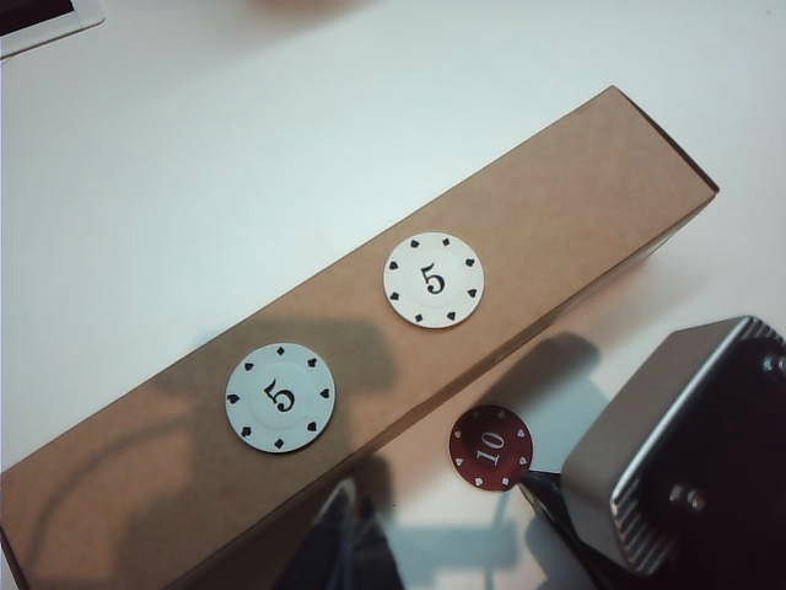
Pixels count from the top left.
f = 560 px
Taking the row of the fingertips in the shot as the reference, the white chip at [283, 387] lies above it.
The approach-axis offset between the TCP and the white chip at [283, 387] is 3.7 inches.
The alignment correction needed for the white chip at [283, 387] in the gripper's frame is 1.4 inches to the left and 1.8 inches down.
